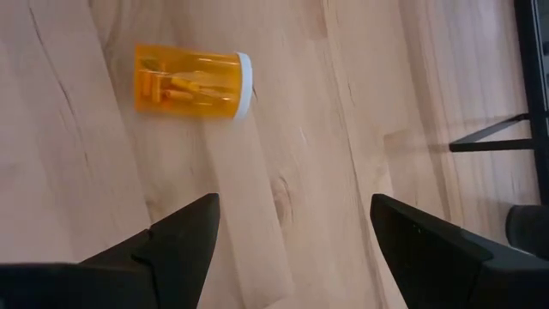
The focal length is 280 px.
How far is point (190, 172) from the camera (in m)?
0.194
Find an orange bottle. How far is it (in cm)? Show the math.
Position in the image: (193, 83)
Endpoints: (134, 77), (252, 88)
Span in pixels = sqrt((252 - 134)^2 + (88 - 77)^2) = 119 px
Actual span: about 7.1 cm
Depth = focal length * actual span / span in pixels = 280 * 7.1 / 119 = 16.7 cm
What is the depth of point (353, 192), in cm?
26.6
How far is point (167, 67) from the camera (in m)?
0.171
